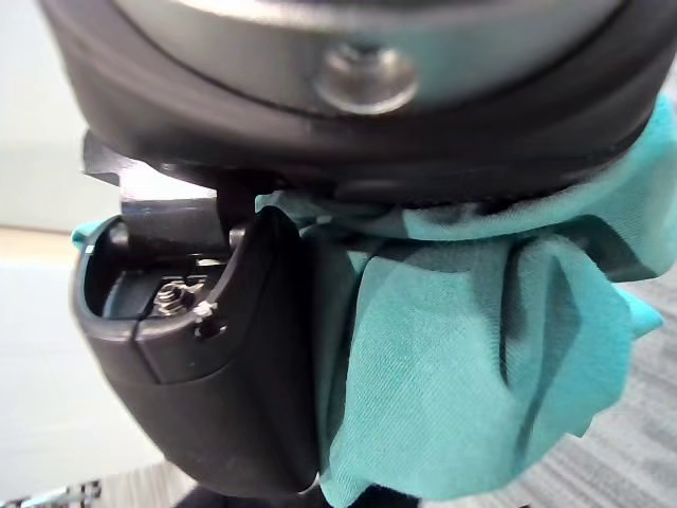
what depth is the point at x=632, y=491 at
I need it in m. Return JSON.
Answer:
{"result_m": 0.514}
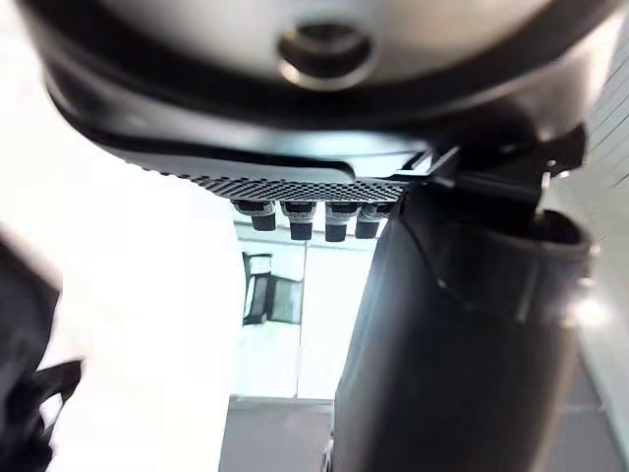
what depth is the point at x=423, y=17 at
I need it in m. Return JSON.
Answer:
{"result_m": 0.037}
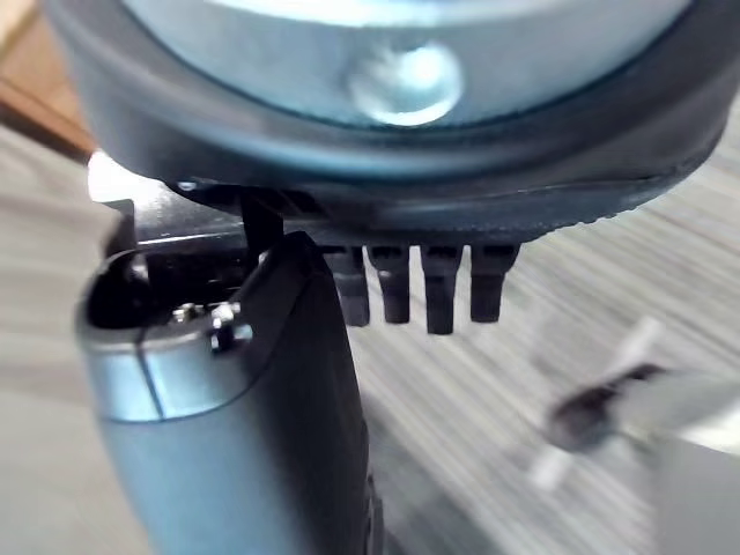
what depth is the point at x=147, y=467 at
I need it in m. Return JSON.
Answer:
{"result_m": 0.046}
